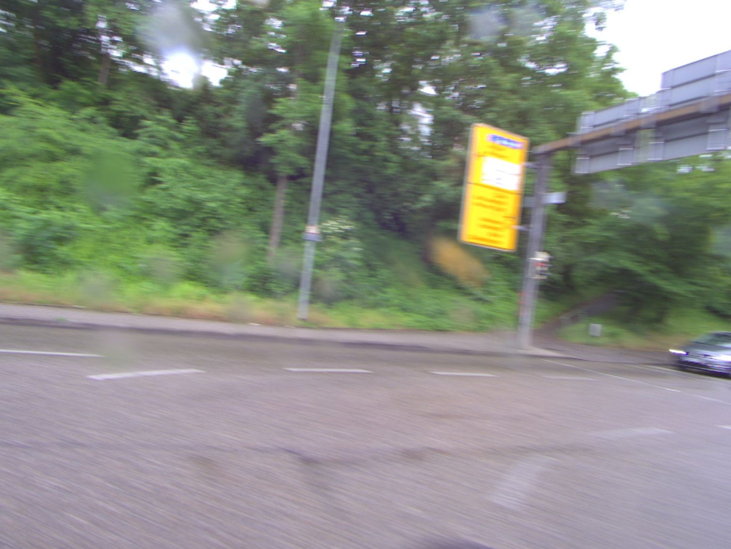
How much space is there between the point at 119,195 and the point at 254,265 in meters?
6.08

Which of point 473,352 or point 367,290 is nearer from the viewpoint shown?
point 473,352

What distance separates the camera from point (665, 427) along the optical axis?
648 cm

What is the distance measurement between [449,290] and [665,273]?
10.1 m

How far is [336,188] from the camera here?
1929 centimetres

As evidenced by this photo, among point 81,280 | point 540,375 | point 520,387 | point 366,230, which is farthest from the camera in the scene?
point 366,230

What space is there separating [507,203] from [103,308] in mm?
11860

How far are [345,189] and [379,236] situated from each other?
238 cm

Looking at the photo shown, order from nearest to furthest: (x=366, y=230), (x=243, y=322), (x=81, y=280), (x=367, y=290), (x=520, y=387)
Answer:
1. (x=520, y=387)
2. (x=243, y=322)
3. (x=81, y=280)
4. (x=367, y=290)
5. (x=366, y=230)

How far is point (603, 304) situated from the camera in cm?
2721

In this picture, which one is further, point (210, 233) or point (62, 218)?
point (210, 233)

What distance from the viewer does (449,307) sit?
18.2m

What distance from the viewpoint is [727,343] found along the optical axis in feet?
54.1

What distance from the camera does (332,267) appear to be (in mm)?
16615

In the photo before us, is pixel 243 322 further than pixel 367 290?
No

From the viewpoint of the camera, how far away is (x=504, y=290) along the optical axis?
23.1 m

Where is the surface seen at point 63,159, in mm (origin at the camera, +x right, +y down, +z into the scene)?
(-10688, -3903, 16036)

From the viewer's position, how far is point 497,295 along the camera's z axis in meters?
22.0

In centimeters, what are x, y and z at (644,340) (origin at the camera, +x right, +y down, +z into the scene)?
(1271, 292, 2162)

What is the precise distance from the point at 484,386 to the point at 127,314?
8491mm

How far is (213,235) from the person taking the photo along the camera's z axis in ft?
55.4

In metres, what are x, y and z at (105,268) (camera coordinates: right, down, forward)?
(-7.97, -0.18, 13.89)

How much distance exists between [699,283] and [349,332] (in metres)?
17.4
